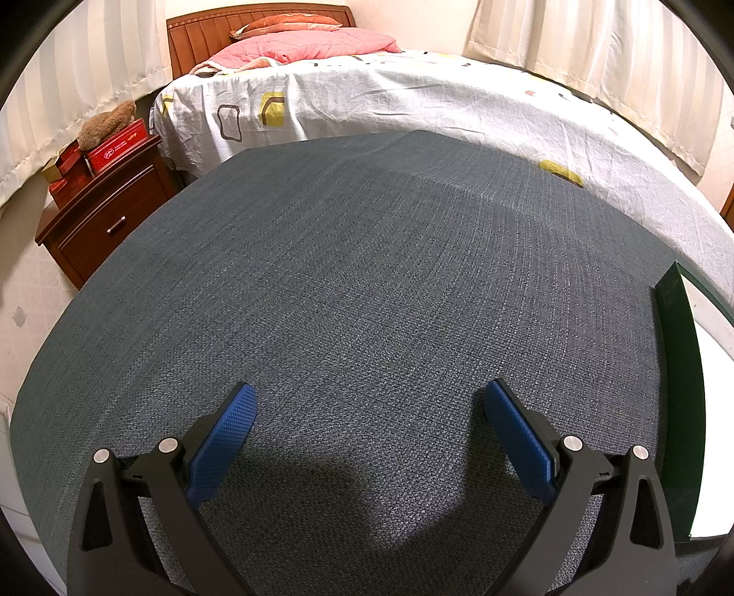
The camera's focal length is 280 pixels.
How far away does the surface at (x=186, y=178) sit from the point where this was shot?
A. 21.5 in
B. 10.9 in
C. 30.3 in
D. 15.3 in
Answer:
C. 30.3 in
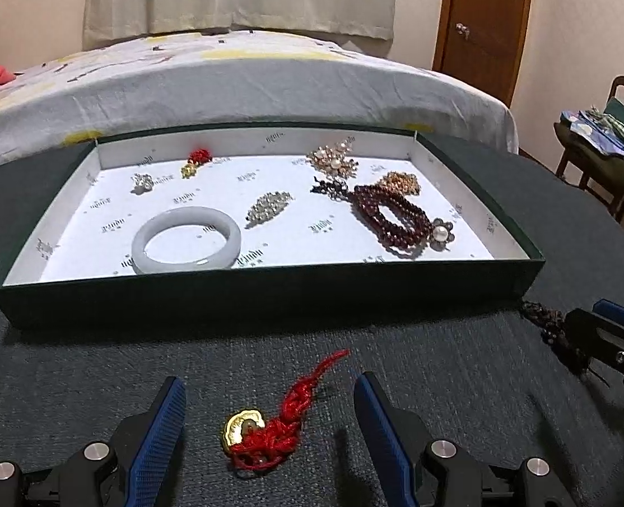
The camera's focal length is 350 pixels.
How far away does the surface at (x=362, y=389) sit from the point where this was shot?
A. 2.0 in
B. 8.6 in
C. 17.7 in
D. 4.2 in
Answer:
D. 4.2 in
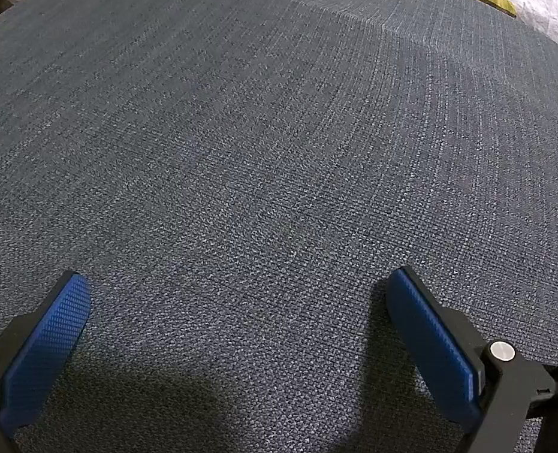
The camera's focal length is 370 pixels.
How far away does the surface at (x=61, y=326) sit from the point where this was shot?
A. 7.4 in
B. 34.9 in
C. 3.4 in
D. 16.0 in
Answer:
C. 3.4 in
